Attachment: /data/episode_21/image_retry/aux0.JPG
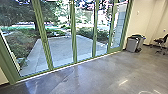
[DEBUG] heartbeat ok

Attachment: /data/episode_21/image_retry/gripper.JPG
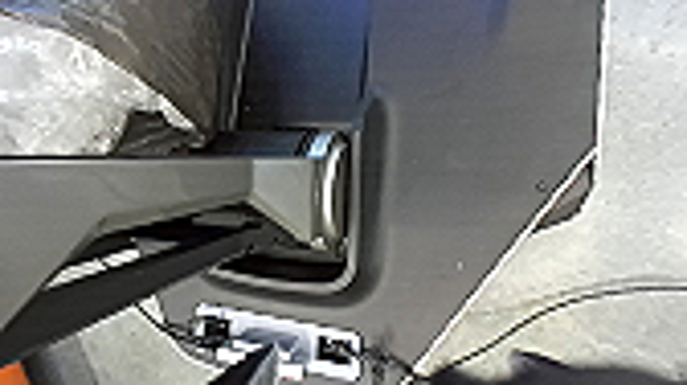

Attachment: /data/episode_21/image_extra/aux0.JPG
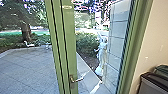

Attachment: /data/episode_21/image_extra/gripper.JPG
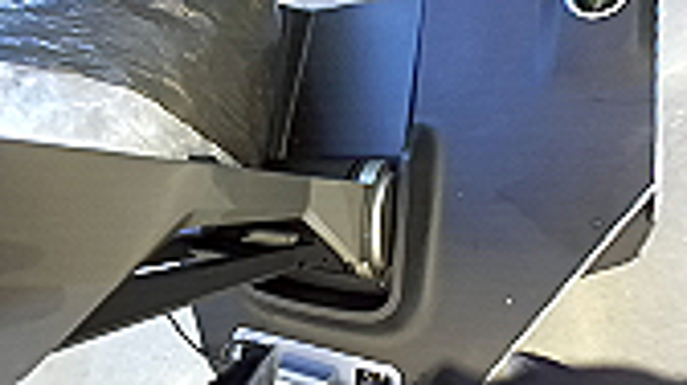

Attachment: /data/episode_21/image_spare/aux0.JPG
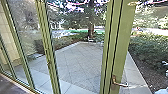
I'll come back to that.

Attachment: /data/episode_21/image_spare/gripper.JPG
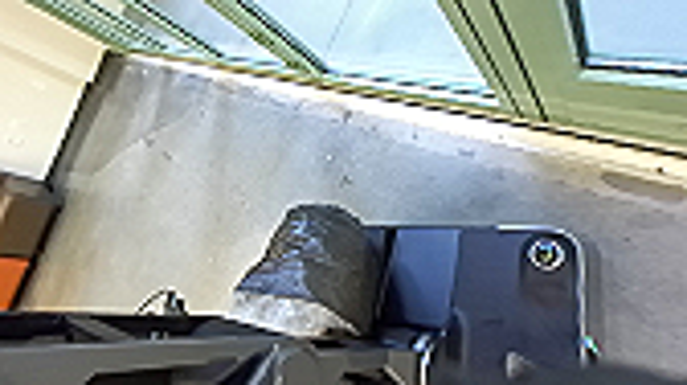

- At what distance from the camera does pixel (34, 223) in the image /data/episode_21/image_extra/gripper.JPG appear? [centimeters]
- 12.2 centimetres
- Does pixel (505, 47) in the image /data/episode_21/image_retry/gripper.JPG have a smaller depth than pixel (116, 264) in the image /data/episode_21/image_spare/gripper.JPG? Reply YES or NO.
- YES
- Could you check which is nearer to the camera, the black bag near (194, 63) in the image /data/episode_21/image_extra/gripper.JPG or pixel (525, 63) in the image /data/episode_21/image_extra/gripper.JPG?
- the black bag near (194, 63) in the image /data/episode_21/image_extra/gripper.JPG
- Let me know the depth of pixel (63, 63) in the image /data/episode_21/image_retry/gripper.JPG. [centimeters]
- 24.7 centimetres
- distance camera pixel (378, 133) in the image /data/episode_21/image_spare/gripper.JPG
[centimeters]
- 133.0 centimetres
